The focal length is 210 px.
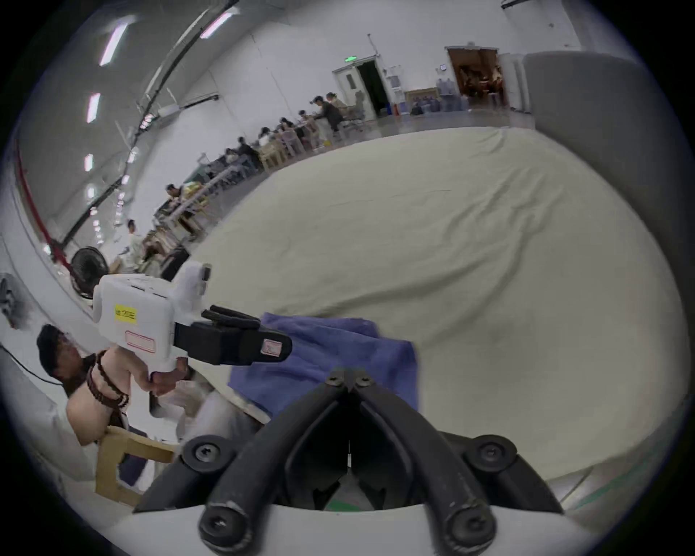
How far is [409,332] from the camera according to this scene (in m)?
0.280

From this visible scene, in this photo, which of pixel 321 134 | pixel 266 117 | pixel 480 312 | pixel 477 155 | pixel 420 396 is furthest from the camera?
pixel 266 117

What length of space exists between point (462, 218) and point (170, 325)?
1.721 feet

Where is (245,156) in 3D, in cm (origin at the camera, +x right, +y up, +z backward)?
(-287.8, 342.7, -468.5)

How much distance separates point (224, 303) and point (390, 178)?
2.126 ft

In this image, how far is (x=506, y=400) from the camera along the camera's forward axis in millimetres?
169

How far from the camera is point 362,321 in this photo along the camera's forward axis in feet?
1.010

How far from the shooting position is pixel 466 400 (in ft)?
0.634

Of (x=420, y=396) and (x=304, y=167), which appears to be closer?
(x=420, y=396)

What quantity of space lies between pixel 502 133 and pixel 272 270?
1266 mm

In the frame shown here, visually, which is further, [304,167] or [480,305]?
[304,167]

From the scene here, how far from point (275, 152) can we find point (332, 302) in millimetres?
5575

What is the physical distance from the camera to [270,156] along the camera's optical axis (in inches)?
179.12

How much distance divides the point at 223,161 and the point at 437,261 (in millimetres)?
8291

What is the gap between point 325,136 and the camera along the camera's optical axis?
4.029 meters

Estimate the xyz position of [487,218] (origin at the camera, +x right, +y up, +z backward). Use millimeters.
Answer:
(301, 130, -365)

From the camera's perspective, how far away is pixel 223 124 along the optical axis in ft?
19.827

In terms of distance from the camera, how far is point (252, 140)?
21.664 feet

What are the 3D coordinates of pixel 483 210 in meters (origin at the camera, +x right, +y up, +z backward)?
(0.306, 0.152, -0.384)

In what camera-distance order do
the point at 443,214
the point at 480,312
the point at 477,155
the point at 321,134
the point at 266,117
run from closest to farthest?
the point at 480,312 → the point at 443,214 → the point at 477,155 → the point at 321,134 → the point at 266,117

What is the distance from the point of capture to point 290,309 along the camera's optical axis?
1.289ft

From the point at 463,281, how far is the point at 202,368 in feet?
1.857

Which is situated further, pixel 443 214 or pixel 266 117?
pixel 266 117
